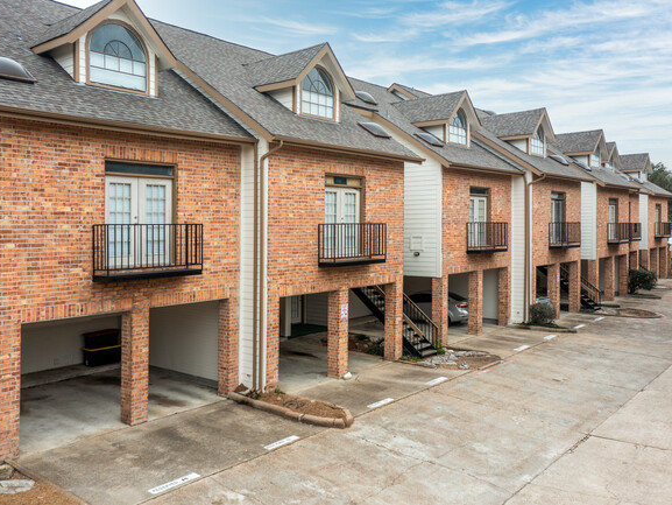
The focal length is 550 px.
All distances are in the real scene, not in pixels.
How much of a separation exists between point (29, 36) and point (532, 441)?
13.7 meters

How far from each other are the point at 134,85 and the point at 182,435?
7.54 meters

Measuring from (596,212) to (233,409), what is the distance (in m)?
24.6

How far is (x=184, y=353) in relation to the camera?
577 inches

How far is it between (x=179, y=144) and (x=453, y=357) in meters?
10.8

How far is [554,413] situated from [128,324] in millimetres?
9535

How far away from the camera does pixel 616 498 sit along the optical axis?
854cm

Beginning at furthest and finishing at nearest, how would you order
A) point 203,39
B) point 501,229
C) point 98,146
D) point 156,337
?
1. point 501,229
2. point 203,39
3. point 156,337
4. point 98,146

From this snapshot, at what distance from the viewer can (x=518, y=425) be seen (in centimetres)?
1175

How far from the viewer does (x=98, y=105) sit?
1066cm

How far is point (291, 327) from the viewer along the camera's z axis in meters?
22.3

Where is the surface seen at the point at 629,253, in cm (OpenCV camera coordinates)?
(1890, 7, 3593)

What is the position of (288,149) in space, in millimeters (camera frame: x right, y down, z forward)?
(-1182, -2532, 13586)

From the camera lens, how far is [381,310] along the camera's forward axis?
1866 cm

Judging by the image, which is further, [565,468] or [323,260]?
[323,260]

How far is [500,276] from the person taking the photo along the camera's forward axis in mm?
23175

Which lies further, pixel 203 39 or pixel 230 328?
pixel 203 39

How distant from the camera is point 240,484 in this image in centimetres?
870

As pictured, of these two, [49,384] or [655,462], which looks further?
[49,384]

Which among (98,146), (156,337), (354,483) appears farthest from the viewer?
(156,337)

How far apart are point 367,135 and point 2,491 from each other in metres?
12.5

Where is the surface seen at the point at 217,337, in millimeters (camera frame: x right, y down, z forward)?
(-2956, 2114, 13640)

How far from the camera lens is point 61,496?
8145 millimetres
